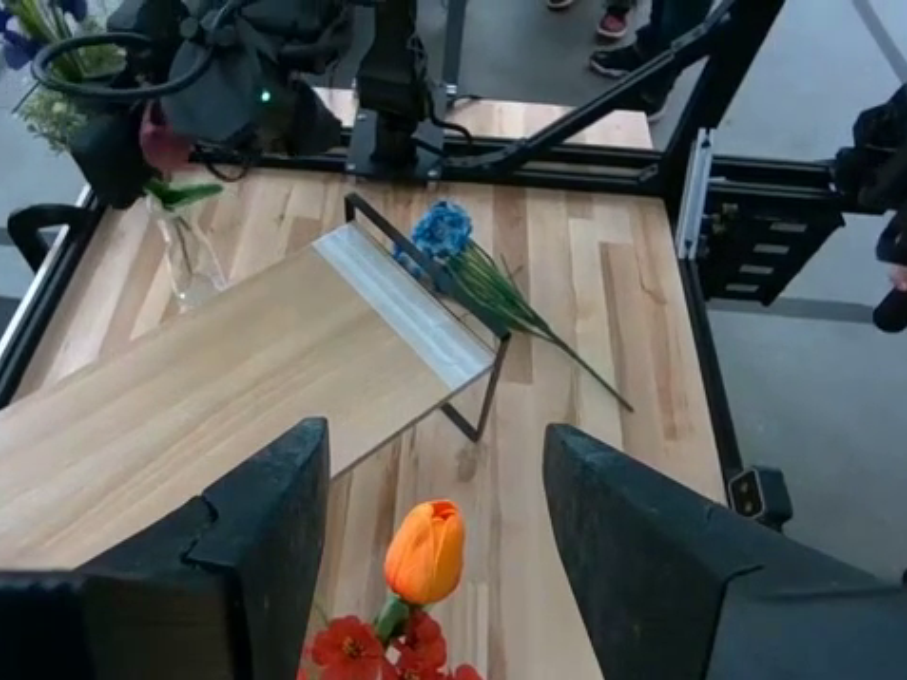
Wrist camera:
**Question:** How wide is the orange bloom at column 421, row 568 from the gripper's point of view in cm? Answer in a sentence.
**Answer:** I'd estimate 3.1 centimetres.

